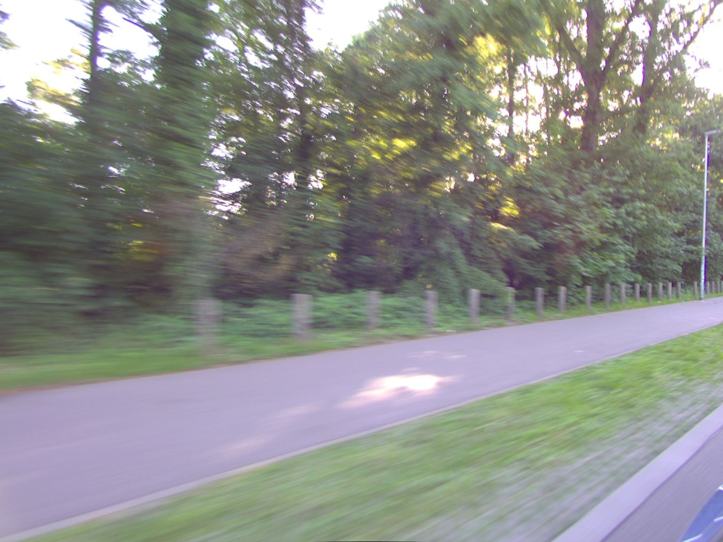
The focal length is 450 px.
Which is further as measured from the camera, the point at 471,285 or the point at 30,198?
the point at 471,285

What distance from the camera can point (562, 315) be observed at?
13165mm

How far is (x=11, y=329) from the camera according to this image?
20.3 ft

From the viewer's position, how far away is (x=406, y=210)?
44.8ft

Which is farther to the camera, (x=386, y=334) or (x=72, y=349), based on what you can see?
(x=386, y=334)

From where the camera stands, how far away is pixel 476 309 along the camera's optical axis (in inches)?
482

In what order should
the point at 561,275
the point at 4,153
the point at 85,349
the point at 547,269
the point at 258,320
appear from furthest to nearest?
the point at 561,275
the point at 547,269
the point at 4,153
the point at 258,320
the point at 85,349

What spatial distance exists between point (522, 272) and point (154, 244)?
11291 mm

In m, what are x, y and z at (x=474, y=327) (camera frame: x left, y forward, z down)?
(-2.64, 10.41, 1.26)

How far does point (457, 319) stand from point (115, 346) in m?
7.35

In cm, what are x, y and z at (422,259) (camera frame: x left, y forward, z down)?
(-184, 1350, -33)

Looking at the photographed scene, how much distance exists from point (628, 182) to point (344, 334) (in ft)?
53.9

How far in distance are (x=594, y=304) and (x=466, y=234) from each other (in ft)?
20.4

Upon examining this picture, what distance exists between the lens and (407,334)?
9.19 m

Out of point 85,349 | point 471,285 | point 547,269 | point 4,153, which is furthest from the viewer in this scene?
point 547,269

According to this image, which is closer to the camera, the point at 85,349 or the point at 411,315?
the point at 85,349

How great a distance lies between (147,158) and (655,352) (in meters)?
9.86

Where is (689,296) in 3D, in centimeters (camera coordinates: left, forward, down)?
(-1676, 2248, 128)

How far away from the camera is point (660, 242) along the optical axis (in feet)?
76.8

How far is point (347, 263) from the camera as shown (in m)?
15.4

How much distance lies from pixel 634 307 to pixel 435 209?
377 inches

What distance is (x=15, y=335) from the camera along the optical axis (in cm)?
644

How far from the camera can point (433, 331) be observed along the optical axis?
9.71 meters
